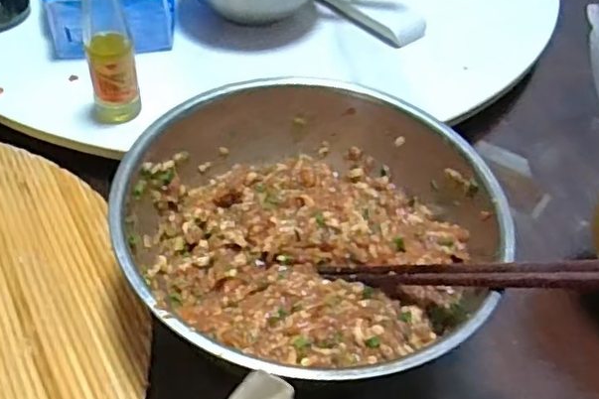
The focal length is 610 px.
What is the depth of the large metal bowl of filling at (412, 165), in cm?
38.1
